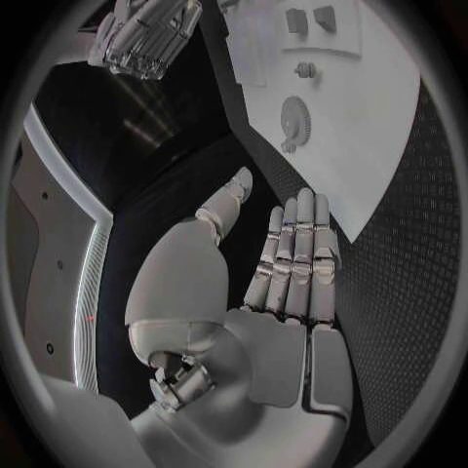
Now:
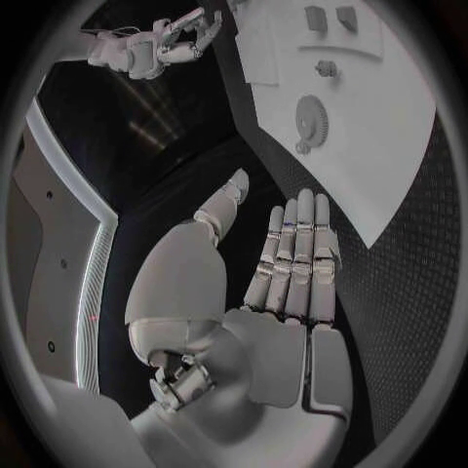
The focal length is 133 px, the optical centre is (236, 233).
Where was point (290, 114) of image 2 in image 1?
[277, 114]
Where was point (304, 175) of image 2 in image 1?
[292, 174]
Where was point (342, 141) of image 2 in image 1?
[324, 140]
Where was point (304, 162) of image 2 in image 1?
[291, 160]
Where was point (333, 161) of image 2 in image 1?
[317, 159]
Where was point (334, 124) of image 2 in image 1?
[317, 123]
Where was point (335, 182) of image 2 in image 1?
[319, 180]
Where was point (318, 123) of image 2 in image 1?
[301, 122]
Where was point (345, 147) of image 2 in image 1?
[327, 145]
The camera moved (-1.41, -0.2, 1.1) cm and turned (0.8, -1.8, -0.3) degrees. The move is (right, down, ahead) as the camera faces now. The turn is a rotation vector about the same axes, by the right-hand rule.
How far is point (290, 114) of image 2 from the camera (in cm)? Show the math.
Same point in image 1: (277, 114)
Lens distortion: too large to triangulate
Estimated depth ≈ 19.7 cm
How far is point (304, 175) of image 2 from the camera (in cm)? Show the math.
Same point in image 1: (292, 174)
Lens distortion: too large to triangulate
Estimated depth ≈ 24.4 cm
